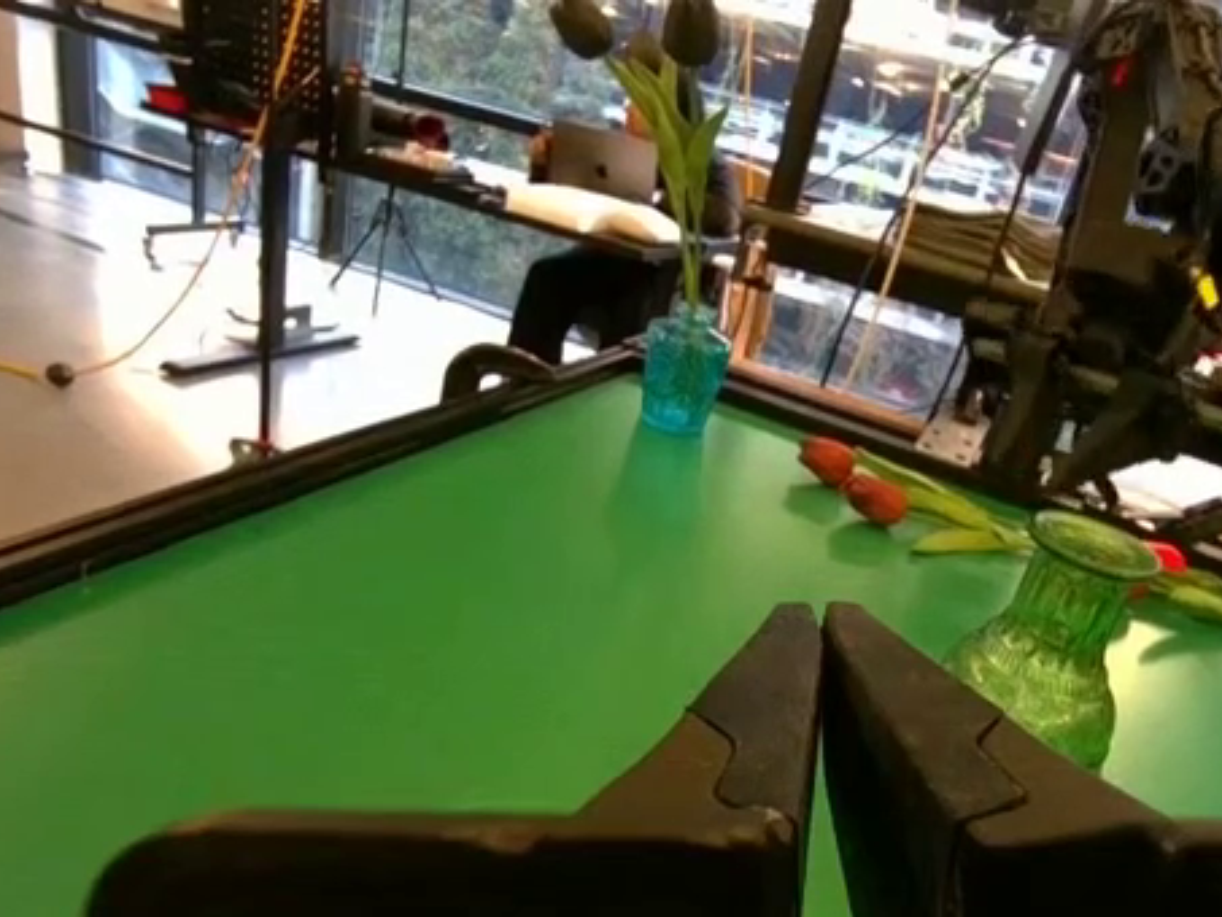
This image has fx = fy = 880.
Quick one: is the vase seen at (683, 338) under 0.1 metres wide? Yes
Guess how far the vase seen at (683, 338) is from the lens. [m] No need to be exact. 0.71 metres
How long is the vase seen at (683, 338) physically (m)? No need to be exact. 0.10 metres
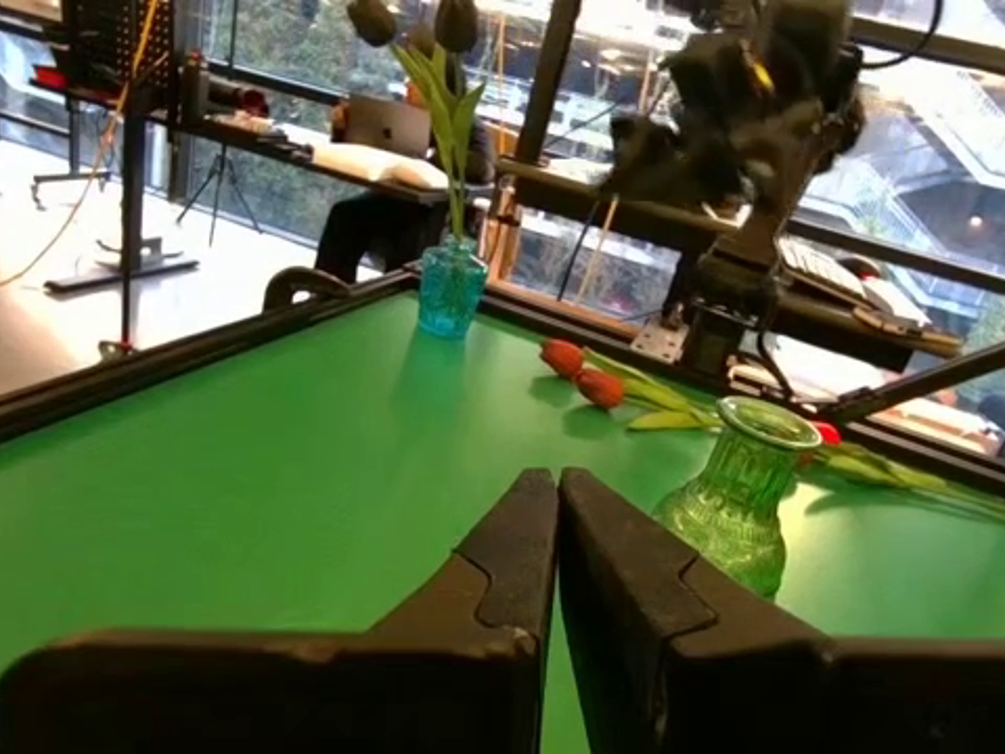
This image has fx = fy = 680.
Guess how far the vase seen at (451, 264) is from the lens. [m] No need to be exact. 0.71 metres
